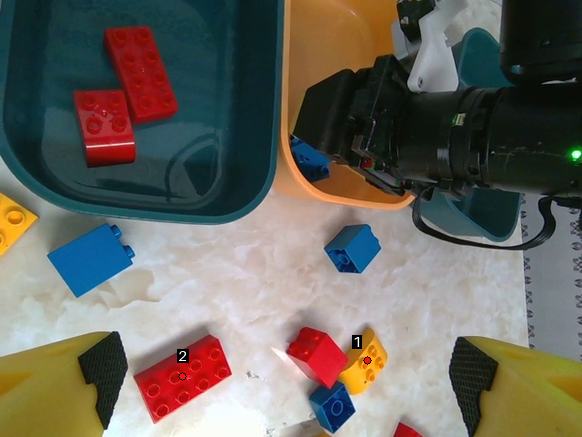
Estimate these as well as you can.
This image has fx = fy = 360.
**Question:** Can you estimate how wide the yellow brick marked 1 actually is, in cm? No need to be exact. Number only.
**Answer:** 4

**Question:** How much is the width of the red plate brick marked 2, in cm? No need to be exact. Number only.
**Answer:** 3

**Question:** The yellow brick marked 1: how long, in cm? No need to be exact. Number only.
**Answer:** 6

